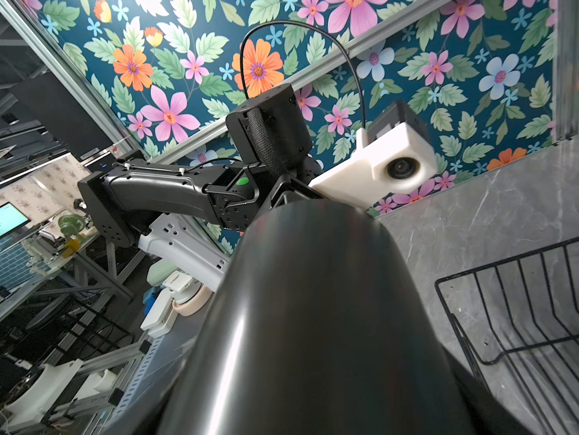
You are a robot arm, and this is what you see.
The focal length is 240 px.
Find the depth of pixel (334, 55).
It's 51.4cm away.
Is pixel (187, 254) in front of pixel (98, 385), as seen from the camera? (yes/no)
yes
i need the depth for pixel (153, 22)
Roughly 55.9cm from the viewpoint.
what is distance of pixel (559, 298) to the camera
Close to 31.6cm.
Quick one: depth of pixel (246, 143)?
Its depth is about 24.9cm.
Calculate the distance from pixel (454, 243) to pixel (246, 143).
46.1cm
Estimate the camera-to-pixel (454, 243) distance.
Maybe 47.2cm.
